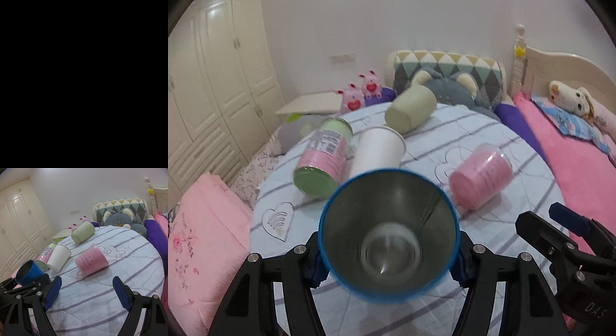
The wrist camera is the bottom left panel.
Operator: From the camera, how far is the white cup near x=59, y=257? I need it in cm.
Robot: Maybe 26.7 centimeters.
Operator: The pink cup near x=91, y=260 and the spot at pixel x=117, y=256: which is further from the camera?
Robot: The spot at pixel x=117, y=256, by depth.
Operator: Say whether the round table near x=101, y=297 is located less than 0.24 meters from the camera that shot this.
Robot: Yes
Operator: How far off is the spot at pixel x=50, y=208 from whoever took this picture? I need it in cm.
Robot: About 158.1 centimeters from the camera.
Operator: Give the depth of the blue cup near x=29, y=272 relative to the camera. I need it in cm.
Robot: It's 12.5 centimeters away.
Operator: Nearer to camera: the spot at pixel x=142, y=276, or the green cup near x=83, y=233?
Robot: The spot at pixel x=142, y=276, it seems.
